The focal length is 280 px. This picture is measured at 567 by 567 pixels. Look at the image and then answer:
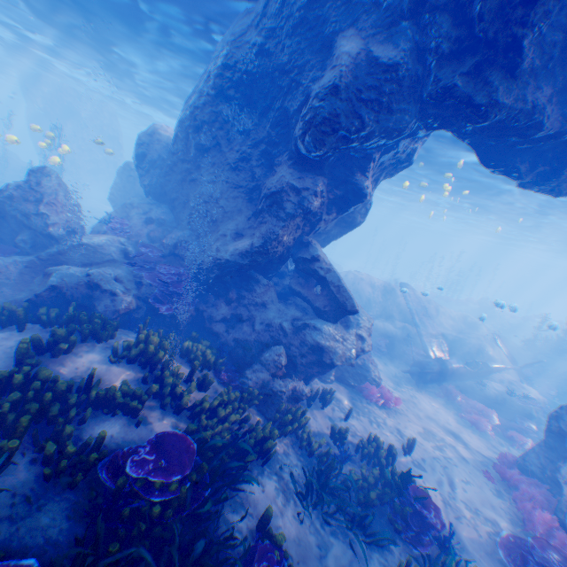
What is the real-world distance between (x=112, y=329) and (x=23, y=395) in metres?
3.20

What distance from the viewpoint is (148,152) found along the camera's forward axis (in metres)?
14.5

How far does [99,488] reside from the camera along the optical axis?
456cm

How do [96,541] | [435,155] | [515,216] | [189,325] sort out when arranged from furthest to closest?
[515,216], [435,155], [189,325], [96,541]

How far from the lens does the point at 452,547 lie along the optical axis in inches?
243

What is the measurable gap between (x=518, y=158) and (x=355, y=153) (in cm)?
493

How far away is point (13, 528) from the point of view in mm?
3676

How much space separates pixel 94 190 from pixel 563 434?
162ft

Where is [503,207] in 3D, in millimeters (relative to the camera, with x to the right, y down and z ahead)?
(21089, -7256, 27156)

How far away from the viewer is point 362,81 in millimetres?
7246

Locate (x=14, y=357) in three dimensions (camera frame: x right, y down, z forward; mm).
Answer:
(-5850, 1609, 6168)

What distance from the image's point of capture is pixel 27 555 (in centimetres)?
353

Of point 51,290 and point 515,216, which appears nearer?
point 51,290

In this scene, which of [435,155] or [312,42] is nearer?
[312,42]

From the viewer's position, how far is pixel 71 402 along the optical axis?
5.22m

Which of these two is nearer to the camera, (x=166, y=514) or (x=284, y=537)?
(x=166, y=514)

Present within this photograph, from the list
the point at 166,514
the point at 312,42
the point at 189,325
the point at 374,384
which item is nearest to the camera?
the point at 166,514

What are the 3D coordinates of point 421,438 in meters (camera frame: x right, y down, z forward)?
(5.12, 5.78, 10.54)

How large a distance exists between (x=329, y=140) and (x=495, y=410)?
17474 millimetres

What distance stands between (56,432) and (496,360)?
23.0m

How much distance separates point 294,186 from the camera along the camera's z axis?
30.5 ft

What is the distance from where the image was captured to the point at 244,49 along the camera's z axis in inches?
377

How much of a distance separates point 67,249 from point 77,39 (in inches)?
688
